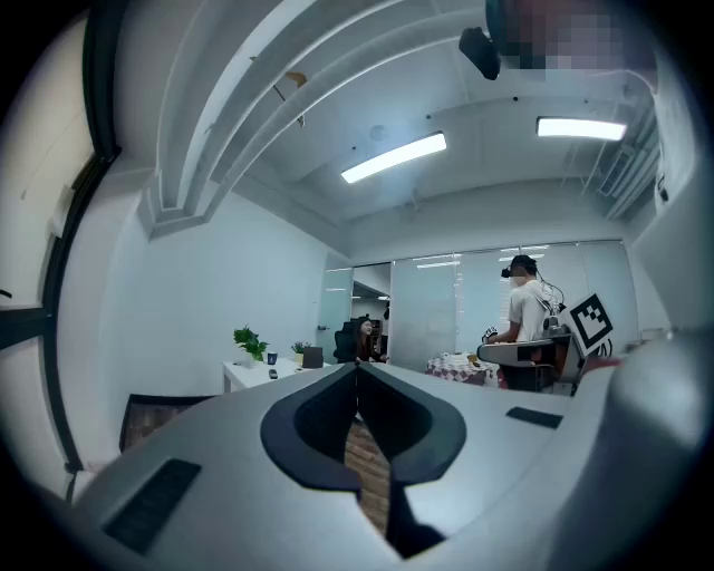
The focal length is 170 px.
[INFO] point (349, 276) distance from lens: 3.5 m
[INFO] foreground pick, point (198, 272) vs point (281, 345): point (198, 272)
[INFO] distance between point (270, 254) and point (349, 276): 1.7 m
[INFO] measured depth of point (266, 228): 2.1 m
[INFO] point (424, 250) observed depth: 2.8 m
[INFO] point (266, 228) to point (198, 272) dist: 1.0 m
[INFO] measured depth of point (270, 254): 2.1 m
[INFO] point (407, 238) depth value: 3.0 m
